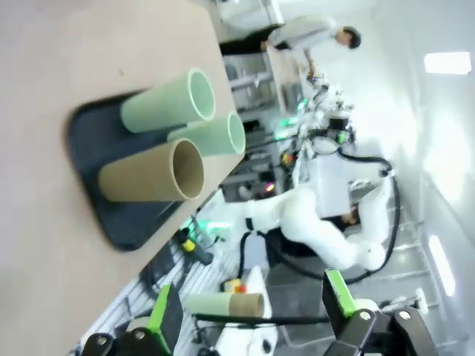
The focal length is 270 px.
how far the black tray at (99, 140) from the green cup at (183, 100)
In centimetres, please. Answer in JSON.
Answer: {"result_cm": 15.7}
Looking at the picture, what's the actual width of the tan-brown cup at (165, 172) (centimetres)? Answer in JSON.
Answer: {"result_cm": 7.1}
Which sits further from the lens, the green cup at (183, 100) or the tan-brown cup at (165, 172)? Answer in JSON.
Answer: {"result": "green cup"}
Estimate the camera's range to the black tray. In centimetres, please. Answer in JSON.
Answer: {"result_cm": 40.8}
